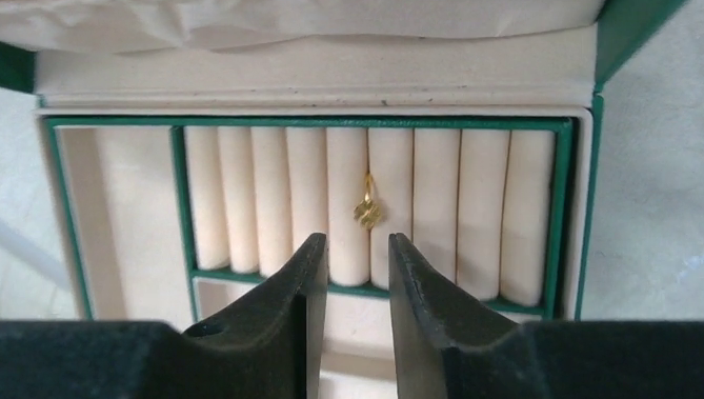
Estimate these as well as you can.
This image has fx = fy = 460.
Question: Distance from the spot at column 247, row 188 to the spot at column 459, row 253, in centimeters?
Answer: about 8.7 cm

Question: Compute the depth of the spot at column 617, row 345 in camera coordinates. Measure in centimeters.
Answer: about 3.3 cm

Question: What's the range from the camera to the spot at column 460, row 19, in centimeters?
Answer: about 12.3 cm

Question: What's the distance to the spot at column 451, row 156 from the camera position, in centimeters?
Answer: about 15.6 cm

